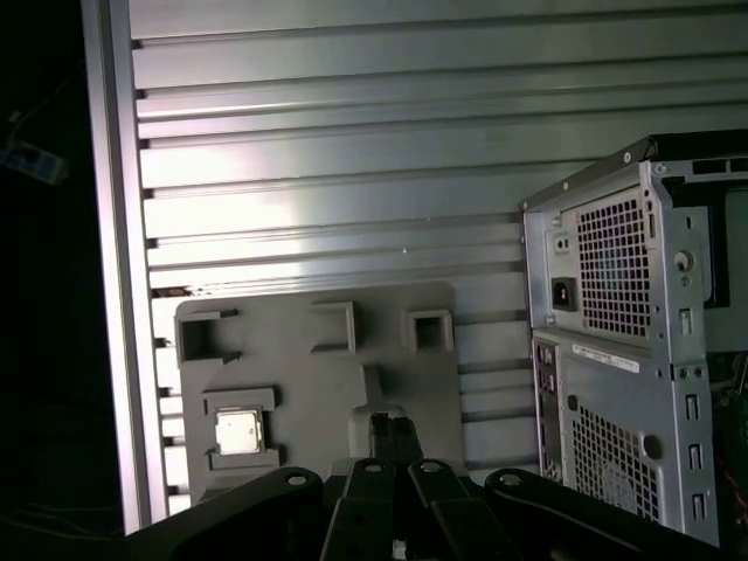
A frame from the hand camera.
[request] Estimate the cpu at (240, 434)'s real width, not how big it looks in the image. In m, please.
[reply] It's about 0.036 meters across.
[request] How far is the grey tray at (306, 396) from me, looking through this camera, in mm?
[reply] About 366 millimeters from the camera.
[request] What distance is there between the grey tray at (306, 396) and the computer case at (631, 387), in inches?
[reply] Around 9.0 inches, point to point.
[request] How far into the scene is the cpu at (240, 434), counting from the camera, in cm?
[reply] 35.2 centimeters.
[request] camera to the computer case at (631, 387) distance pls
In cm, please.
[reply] The camera is 23.3 centimeters from the computer case at (631, 387).
